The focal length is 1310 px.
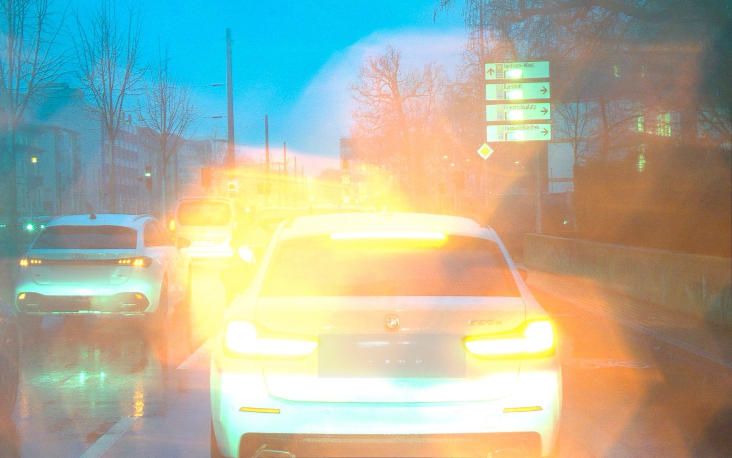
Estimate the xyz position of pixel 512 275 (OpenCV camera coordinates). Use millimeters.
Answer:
(710, 243, 6218)

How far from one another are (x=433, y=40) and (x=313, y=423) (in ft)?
99.6

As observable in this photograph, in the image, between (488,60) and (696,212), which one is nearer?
(696,212)

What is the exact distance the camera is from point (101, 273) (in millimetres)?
15689

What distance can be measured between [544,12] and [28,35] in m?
12.1

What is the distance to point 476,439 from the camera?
608cm

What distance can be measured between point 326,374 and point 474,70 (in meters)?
30.3

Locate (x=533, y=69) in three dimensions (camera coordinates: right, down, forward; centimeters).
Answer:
(464, -421, 3574)

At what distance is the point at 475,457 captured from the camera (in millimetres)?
6091

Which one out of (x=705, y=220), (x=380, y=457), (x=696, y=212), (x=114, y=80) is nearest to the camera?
(x=380, y=457)

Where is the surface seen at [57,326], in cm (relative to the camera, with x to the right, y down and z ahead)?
(-364, 121, 1553)

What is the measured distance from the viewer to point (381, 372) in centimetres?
613

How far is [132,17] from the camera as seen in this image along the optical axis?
34.1 metres

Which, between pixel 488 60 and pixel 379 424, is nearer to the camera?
pixel 379 424

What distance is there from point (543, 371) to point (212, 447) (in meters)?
1.58

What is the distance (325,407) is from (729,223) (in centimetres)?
1400

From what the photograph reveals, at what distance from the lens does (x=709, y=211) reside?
2028 centimetres

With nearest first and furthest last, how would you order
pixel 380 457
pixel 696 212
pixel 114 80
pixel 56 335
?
pixel 380 457
pixel 56 335
pixel 696 212
pixel 114 80

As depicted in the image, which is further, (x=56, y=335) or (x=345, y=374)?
(x=56, y=335)

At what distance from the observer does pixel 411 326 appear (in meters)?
6.13

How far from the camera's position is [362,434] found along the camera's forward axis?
6.09 meters

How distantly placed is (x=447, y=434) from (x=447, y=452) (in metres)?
0.08

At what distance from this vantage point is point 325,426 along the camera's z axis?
606 cm
